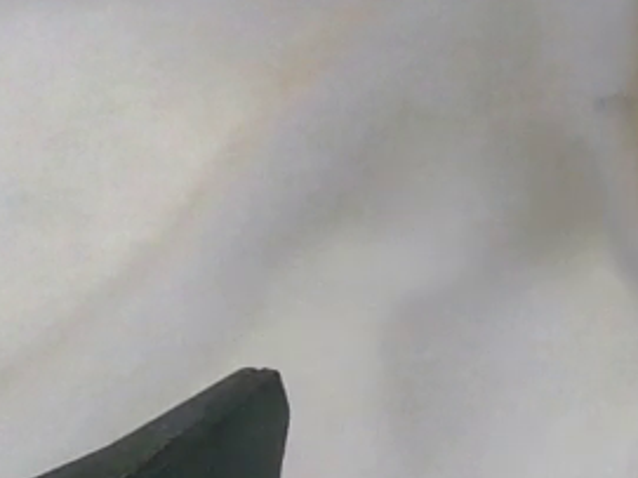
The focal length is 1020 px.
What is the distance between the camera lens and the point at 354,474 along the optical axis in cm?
22.0

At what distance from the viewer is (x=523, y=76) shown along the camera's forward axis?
0.627 feet

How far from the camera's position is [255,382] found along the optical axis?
140 mm

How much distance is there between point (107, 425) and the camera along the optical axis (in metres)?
0.22

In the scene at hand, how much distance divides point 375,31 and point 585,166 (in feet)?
0.16

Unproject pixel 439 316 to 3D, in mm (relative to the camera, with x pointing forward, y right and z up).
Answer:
(209, 25, -16)

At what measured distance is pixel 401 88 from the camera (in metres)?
0.19

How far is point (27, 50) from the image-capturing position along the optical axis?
19.9 centimetres

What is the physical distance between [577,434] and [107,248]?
0.10 metres

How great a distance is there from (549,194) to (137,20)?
0.273 feet

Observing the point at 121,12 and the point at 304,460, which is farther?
the point at 304,460

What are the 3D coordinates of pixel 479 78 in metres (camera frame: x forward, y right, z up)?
(0.191, 0.030, 0.030)

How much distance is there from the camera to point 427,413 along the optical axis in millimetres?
216

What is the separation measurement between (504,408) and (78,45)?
11.0 cm

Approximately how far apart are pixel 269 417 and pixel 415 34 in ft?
0.27

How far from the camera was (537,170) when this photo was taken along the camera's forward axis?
19.7 cm

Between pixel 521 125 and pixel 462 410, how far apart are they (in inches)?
2.50

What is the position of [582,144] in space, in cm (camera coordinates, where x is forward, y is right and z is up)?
(19.6, 5.2, 1.9)

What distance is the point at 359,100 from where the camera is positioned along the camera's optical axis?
19.3 cm

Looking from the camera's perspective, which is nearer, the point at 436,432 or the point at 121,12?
the point at 121,12
